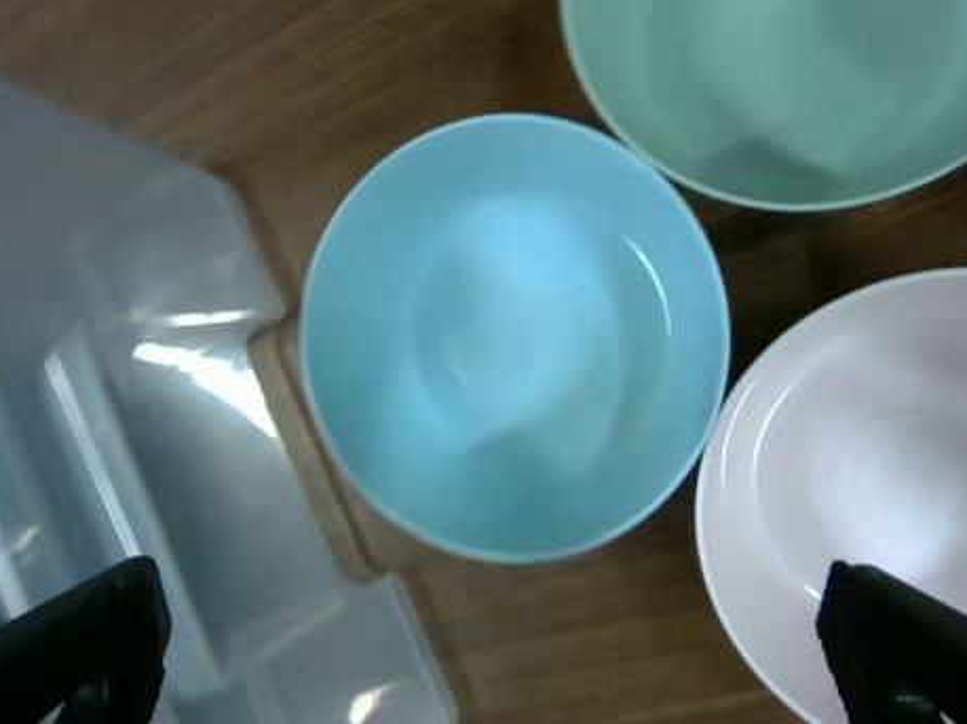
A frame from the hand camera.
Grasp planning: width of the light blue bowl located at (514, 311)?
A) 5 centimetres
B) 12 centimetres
B
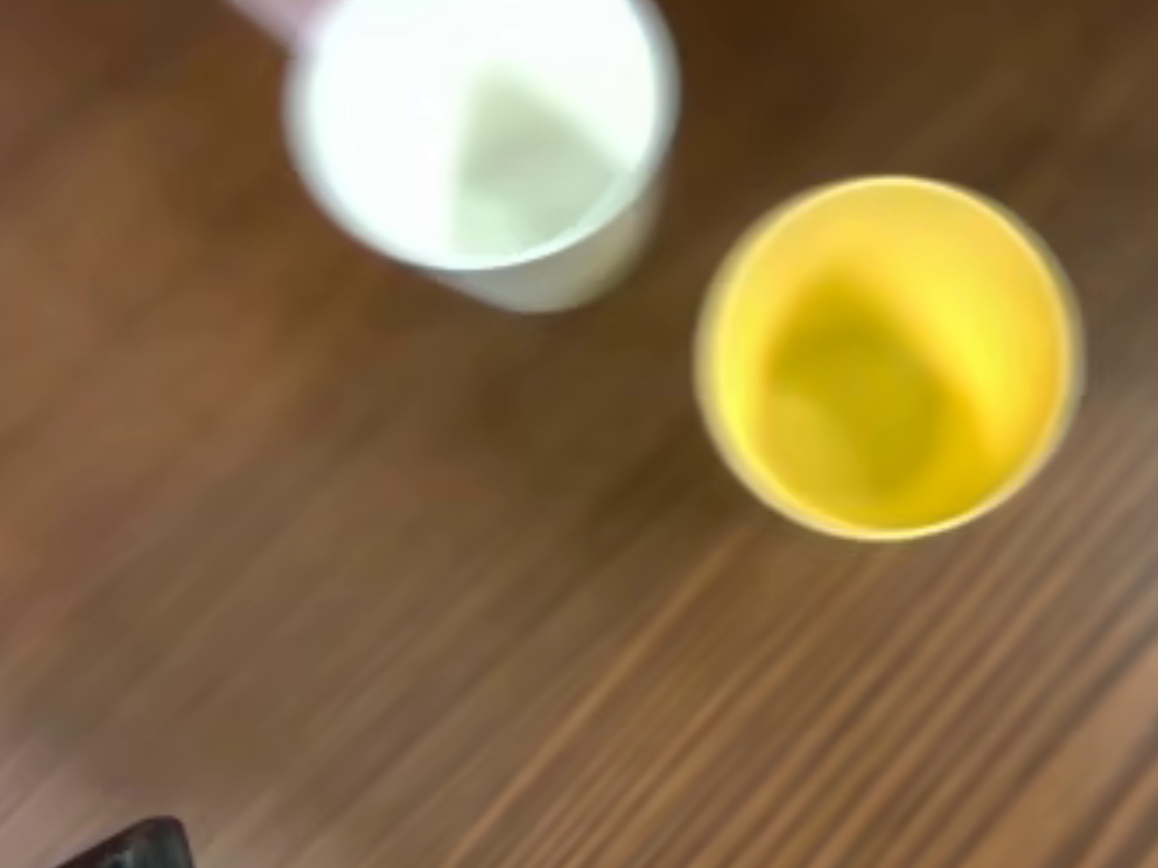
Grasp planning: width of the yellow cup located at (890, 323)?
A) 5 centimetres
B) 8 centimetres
B
